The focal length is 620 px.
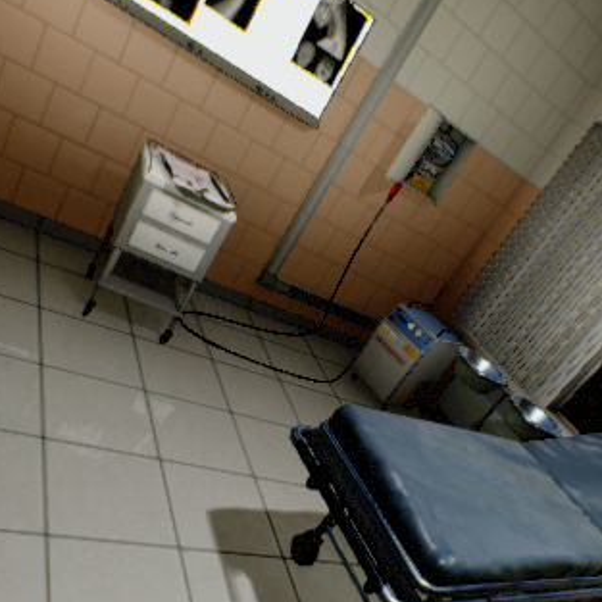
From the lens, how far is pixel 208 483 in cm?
275

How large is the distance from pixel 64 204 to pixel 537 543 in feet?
10.8

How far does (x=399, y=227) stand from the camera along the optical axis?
483 centimetres

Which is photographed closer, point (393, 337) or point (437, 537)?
point (437, 537)

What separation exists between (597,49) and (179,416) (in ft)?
12.7

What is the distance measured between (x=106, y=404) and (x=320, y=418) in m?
1.47

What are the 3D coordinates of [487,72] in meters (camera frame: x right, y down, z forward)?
(1.27, -1.49, 4.41)

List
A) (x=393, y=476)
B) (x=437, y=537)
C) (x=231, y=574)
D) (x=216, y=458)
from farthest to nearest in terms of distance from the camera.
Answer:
1. (x=216, y=458)
2. (x=231, y=574)
3. (x=393, y=476)
4. (x=437, y=537)

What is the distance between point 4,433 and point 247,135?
2451mm

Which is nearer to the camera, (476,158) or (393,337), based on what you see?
(393,337)

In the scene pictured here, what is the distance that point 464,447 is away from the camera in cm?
253

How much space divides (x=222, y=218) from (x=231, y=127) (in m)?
0.96

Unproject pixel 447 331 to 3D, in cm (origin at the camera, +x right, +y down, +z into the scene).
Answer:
(104, 24, 433)

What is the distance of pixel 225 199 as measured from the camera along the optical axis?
11.2 feet

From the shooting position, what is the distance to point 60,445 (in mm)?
2482

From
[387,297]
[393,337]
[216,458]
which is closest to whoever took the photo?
[216,458]

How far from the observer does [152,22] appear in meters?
3.56

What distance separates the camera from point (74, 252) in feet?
13.2

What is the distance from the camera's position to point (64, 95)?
12.1 feet

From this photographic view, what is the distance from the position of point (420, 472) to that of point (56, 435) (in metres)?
1.49

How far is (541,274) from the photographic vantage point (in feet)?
14.3

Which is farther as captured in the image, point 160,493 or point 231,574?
point 160,493

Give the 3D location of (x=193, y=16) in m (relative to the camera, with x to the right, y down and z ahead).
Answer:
(-0.56, -1.47, 3.62)
